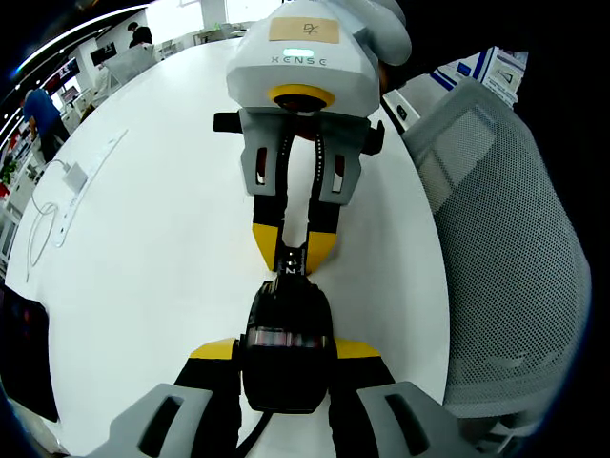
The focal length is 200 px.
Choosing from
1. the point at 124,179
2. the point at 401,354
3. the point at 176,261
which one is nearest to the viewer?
the point at 401,354

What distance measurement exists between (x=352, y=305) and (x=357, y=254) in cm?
5.1

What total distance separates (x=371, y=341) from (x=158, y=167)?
34.4 cm

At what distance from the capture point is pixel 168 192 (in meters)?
0.216

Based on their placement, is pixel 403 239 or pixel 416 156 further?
pixel 416 156

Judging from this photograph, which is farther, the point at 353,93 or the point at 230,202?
the point at 230,202

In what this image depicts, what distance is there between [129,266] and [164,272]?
0.056 m

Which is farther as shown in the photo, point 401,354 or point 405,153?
point 405,153

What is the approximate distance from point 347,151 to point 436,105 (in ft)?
0.926

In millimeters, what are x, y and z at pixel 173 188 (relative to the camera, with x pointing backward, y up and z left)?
(-219, 69, 153)

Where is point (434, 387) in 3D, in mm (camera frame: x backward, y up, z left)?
(-134, -154, -148)

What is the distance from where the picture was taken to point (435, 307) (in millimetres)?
172

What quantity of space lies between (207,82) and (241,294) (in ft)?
1.830

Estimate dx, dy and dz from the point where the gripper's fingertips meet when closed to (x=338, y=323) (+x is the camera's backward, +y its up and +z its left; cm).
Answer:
(-5.0, -1.2, -3.5)

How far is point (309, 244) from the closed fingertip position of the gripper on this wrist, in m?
0.070

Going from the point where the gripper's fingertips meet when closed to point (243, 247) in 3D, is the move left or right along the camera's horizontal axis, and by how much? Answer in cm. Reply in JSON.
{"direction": "left", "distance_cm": 5.2}

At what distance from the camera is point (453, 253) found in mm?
212

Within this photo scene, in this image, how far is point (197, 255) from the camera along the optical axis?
0.185 metres

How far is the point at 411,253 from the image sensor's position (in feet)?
0.648

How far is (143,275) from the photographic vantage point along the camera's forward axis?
0.171m

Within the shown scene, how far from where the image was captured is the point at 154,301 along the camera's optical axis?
0.161 metres

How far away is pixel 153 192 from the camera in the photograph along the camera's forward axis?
0.710 ft

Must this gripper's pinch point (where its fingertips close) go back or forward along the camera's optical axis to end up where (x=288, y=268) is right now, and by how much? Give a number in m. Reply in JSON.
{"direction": "forward", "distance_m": 0.058}

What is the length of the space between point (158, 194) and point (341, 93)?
24.6cm

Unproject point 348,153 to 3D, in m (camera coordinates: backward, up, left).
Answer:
(-0.123, 0.060, -0.036)

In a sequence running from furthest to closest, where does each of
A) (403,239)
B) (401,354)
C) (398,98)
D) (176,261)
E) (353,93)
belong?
(398,98) → (403,239) → (176,261) → (401,354) → (353,93)

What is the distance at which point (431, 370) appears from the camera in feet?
0.470
